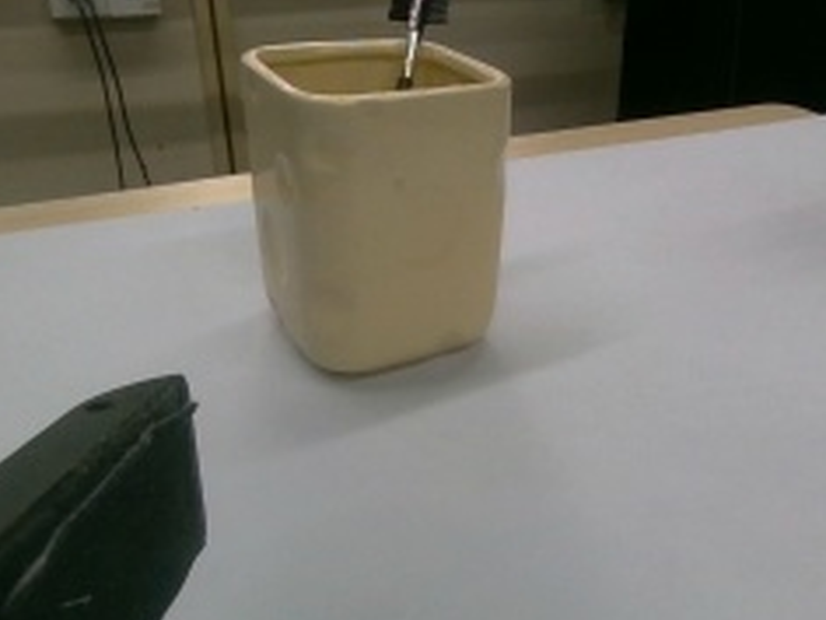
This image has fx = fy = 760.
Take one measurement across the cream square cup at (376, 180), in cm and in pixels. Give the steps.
Actual size: about 13.4 cm
Edge pixels: (376, 40), (376, 369)
Apparent size = 369 - 40 = 329 px
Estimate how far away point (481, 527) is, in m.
0.235
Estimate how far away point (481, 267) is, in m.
0.295
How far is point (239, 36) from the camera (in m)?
1.409
